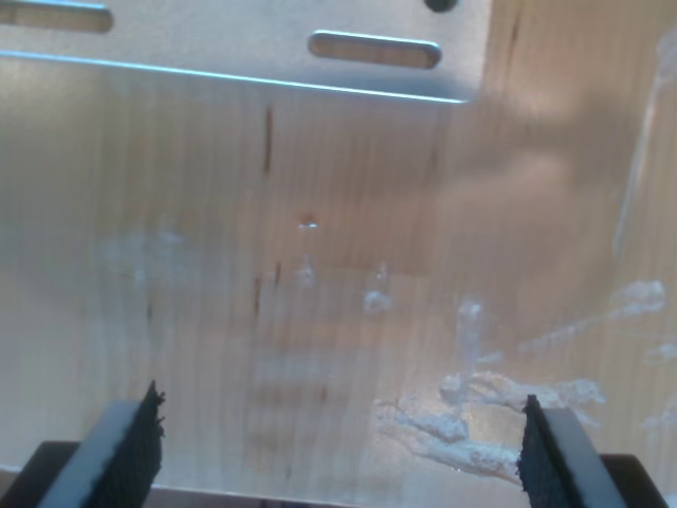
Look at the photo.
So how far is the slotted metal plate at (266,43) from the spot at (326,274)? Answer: 0.058 meters.
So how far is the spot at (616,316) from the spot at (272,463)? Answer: 0.099 meters.
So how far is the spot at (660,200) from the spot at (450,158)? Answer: 0.054 meters.
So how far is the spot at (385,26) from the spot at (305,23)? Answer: 0.019 meters.
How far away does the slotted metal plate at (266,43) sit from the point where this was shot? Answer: 0.150 meters.
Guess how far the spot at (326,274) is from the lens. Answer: 0.165 meters.
